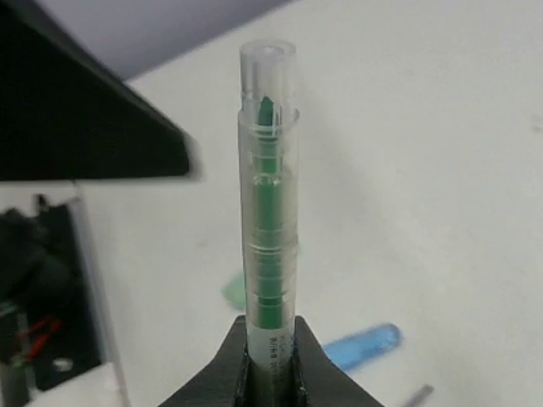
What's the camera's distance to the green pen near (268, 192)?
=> 83 mm.
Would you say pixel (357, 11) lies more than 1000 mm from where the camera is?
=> No.
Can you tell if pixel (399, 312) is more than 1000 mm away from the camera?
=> No.
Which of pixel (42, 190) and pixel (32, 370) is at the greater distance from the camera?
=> Pixel (42, 190).
